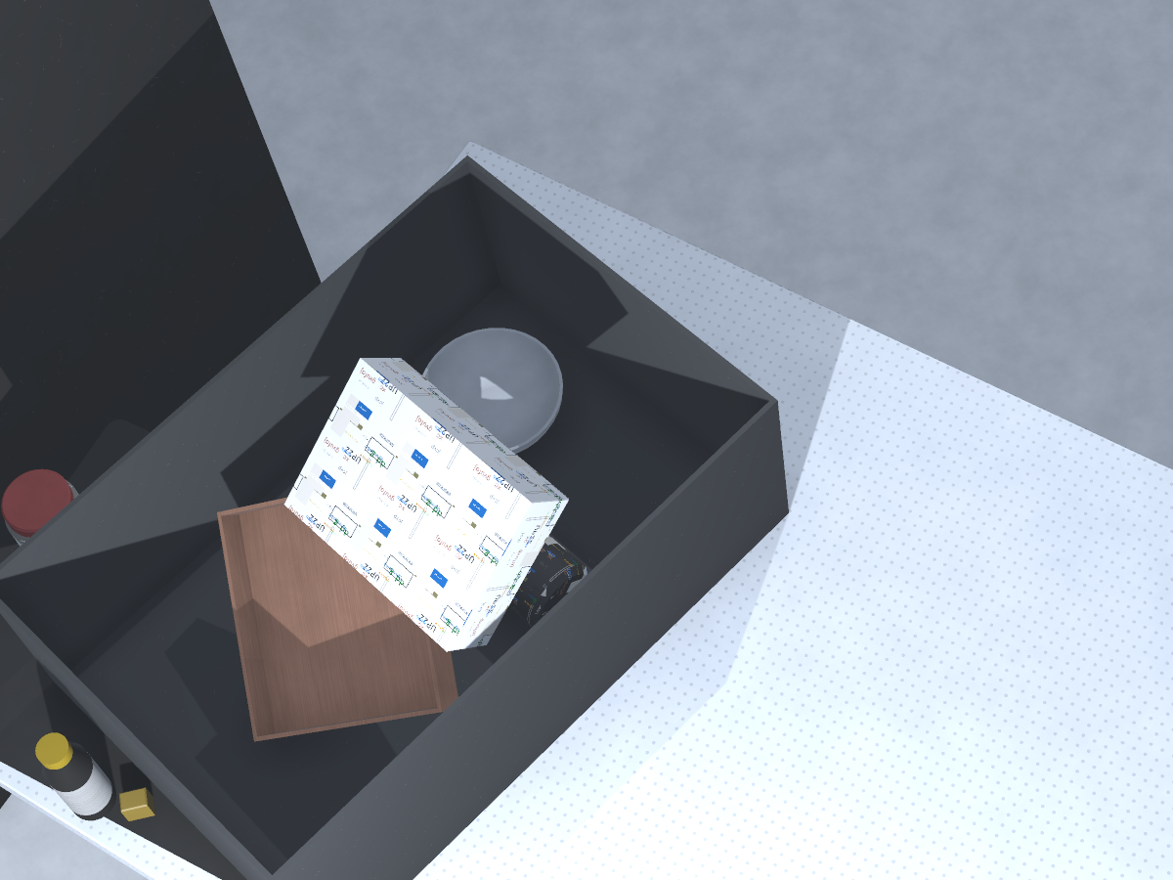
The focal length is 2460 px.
distance the bowl at (x=500, y=382) and the tray at (x=321, y=633)
Measure in m. Use a full sentence. The distance from the bowl at (x=500, y=382) to the tray at (x=321, y=633) is 0.34 m.
What's the camera's distance to the block at (x=137, y=804)? Measure in m. Use a full sentence. From the look of it, the block at (x=137, y=804) is 2.25 m from the camera.
What's the camera's distance to the tray at (x=321, y=633)? Measure in m. Use a full sentence. Looking through the camera, the tray at (x=321, y=633) is about 2.27 m away.
depth check: the box at (x=424, y=503) beyond the bowl at (x=500, y=382)? Return a boolean. False
farther from camera: the spot at (x=1100, y=58) or the spot at (x=62, y=520)? Use a full sentence. Ranking the spot at (x=1100, y=58) and the spot at (x=62, y=520) by depth, the farther comes out as the spot at (x=1100, y=58).
the spot at (x=366, y=152) vs the spot at (x=462, y=671), which is further away
Use a full sentence. Looking at the spot at (x=366, y=152) and the spot at (x=462, y=671), the one further back is the spot at (x=366, y=152).
what depth is the spot at (x=1072, y=863) at
Measure in m. Use a full sentence. The camera is separated from the spot at (x=1072, y=863) by 2.15 m.
